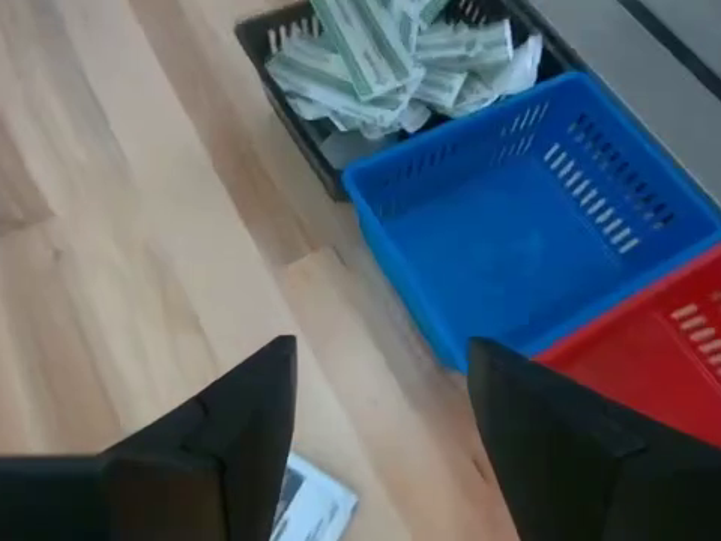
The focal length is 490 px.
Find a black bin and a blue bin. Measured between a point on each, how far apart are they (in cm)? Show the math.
Black bin: at (265, 29), depth ≈ 26.7 cm
Blue bin: at (532, 212), depth ≈ 28.9 cm
Difference in the image plane ≈ 18.4 cm
Depth difference = 28.9 - 26.7 = 2.2 cm
Straight-line distance = √(difference in the image plane² + depth difference²) = √(18.4² + 2.2²) = 18.5 cm
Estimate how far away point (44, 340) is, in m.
0.24
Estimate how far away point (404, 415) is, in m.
0.24
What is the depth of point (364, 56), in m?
0.26
